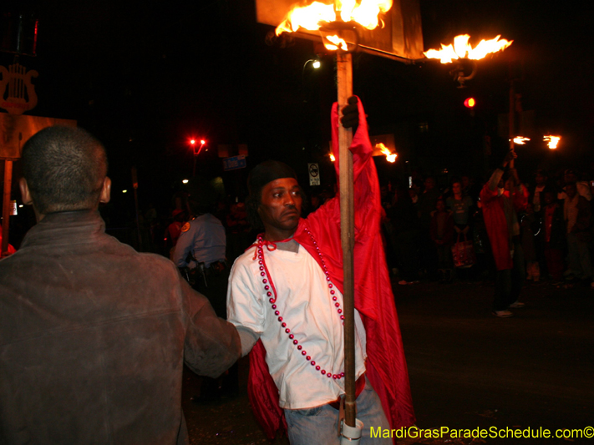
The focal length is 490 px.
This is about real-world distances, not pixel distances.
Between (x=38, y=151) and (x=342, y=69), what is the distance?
4.19 ft

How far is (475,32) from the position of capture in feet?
30.0

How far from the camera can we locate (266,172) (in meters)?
2.87

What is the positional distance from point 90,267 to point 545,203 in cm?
1030

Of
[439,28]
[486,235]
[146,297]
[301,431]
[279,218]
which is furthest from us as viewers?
[439,28]

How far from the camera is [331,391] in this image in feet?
7.73

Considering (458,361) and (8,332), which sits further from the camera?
(458,361)

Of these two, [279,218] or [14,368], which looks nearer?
[14,368]

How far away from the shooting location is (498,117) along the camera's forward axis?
28.7 ft

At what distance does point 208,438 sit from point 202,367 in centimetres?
269

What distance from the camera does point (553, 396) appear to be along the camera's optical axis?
4.47 m

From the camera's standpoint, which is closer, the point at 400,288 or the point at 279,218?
the point at 279,218

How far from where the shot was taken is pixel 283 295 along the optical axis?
2.49m

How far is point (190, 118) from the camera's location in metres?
29.6

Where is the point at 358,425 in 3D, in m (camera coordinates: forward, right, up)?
(2.14, 0.27, -0.89)

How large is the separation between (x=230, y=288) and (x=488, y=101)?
347 inches

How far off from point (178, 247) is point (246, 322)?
3340 millimetres

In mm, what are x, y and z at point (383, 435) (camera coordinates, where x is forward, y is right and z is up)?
(2408, 427, -1057)

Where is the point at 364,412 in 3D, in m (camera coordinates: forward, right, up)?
(2.46, 0.34, -0.96)

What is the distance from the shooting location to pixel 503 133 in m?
8.44

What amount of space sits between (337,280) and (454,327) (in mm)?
4987

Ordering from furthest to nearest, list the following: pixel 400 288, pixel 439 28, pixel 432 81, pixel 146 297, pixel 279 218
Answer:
pixel 432 81, pixel 400 288, pixel 439 28, pixel 279 218, pixel 146 297

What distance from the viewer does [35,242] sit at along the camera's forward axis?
4.93 feet
